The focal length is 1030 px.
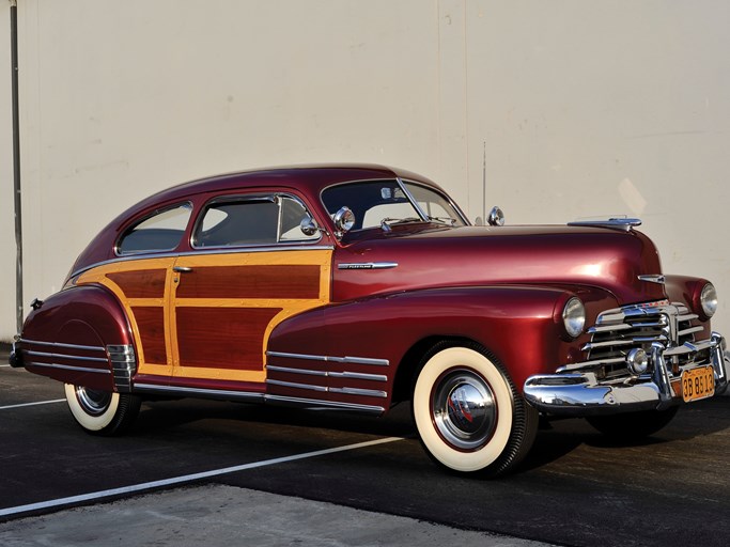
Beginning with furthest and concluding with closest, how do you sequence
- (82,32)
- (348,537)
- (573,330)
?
(82,32)
(573,330)
(348,537)

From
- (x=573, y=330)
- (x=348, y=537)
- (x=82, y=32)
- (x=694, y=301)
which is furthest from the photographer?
(x=82, y=32)

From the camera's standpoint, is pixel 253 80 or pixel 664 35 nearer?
pixel 664 35

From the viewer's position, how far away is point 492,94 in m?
10.2

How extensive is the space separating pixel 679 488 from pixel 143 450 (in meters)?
3.24

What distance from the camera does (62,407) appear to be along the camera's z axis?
8.54 meters

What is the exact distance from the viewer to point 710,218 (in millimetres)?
8906

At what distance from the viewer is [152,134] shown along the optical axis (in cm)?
1395

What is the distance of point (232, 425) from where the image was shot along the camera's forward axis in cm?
737

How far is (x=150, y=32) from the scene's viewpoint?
46.0 feet

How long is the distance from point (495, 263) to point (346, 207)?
1.02m

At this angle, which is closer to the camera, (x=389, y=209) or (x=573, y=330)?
(x=573, y=330)

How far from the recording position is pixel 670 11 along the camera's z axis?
905 cm

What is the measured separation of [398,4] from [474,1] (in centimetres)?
102

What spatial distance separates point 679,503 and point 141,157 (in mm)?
10702

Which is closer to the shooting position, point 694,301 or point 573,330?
point 573,330

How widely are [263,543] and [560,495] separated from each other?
1.58 m

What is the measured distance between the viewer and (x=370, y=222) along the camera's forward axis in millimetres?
6344

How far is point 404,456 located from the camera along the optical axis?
19.7 feet

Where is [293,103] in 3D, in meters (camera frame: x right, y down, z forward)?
(-0.85, -2.02, 12.19)

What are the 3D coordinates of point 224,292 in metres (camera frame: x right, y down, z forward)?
(-0.88, 0.12, 6.46)

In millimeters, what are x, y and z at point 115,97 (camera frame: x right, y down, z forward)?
(-3516, -2483, 14508)

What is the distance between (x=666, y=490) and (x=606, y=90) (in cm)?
524
